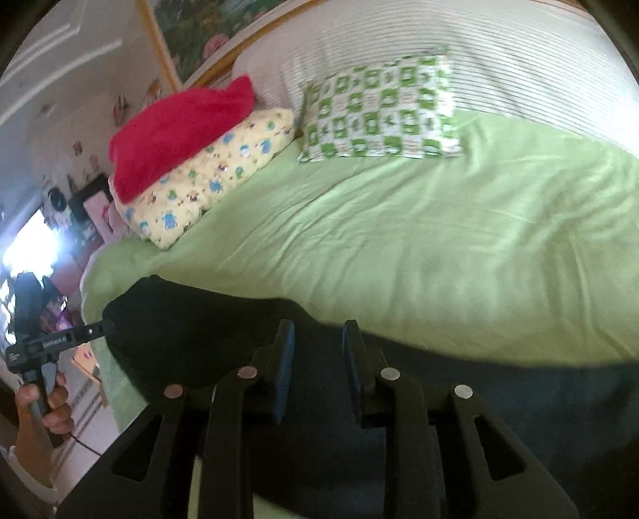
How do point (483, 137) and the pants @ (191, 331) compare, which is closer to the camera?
the pants @ (191, 331)
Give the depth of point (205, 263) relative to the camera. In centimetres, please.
36.2 cm
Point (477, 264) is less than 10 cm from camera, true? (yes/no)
no
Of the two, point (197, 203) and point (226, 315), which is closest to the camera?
point (226, 315)
